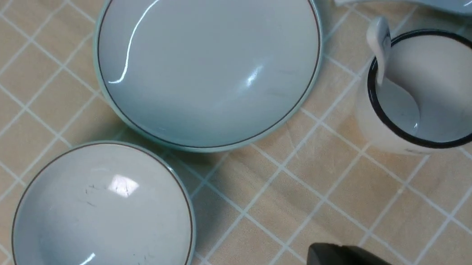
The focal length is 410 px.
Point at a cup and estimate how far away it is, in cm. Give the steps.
Location: (429, 68)
Opposite edges: (414, 31), (414, 154)
Size in the image = 154 - 31 = 123 px
Actual size ~ 7.6 cm
Depth = focal length * actual size / size in the image = 410 * 7.6 / 123 = 25.3 cm
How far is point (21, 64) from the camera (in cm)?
35.1
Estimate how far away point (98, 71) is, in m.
0.32
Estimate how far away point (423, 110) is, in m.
0.30
